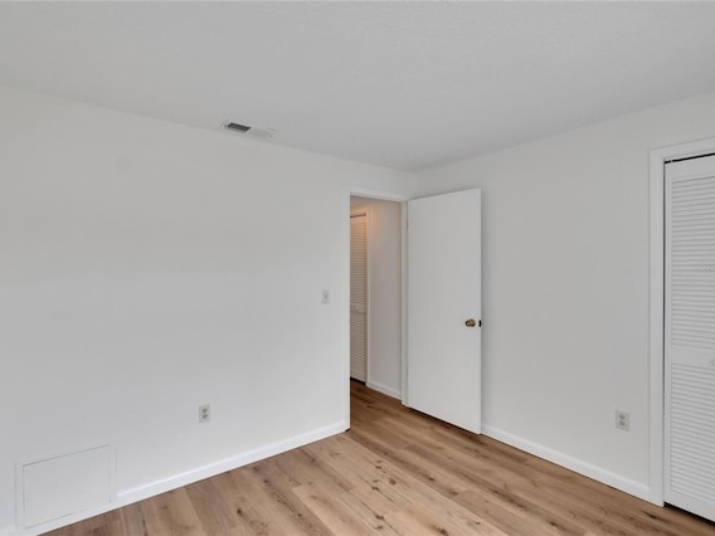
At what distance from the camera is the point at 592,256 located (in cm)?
264

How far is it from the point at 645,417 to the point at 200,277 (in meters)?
2.92

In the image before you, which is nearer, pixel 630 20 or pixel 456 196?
pixel 630 20

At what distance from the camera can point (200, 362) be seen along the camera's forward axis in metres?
2.51

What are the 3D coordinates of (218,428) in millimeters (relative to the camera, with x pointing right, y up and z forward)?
(-960, -1104, 2590)

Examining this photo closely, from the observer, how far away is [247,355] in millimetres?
2734

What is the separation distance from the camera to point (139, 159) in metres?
2.28

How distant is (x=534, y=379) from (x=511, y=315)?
50cm

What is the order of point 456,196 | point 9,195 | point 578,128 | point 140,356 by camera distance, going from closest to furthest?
point 9,195
point 140,356
point 578,128
point 456,196

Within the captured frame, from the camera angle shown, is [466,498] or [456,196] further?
[456,196]

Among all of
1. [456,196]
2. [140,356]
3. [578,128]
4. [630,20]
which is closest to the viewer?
[630,20]

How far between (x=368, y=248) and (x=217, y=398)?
2.52 m

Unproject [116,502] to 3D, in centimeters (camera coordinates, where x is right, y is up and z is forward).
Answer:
(-141, -137, 216)

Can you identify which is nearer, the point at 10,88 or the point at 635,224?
the point at 10,88

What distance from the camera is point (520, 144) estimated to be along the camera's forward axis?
9.84 ft

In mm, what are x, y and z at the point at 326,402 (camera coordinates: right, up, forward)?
(-266, -1129, 3215)

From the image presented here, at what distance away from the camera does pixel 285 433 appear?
9.65 ft

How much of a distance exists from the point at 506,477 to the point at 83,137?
3.37 metres

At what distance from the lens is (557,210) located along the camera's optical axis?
9.27 feet

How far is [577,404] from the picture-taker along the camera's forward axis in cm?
272

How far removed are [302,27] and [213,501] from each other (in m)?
2.57

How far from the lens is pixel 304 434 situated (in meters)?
3.05

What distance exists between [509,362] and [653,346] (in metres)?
0.98
